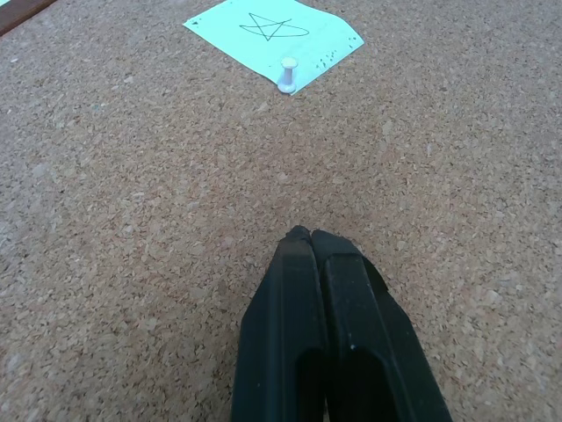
Quick one: depth of the point at (x=550, y=110)? About 0.140 metres
Which sits in front relative to the camera, the point at (x=109, y=316) or the point at (x=155, y=164)? The point at (x=109, y=316)
Who is nearer to the camera, the point at (x=116, y=112) or the point at (x=307, y=190)? The point at (x=307, y=190)
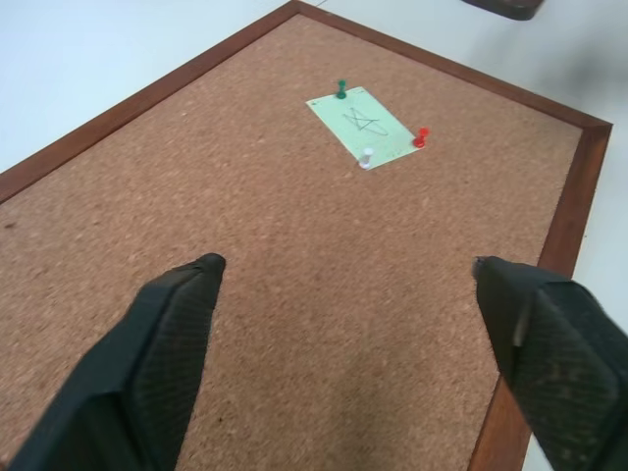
Quick one: depth of the point at (x=483, y=282)? About 0.098 metres
Which sits in front relative to the camera, the point at (x=224, y=168) or the point at (x=351, y=393)? The point at (x=351, y=393)
Who is nearer to the camera, the point at (x=128, y=194) or the point at (x=57, y=121)? The point at (x=128, y=194)
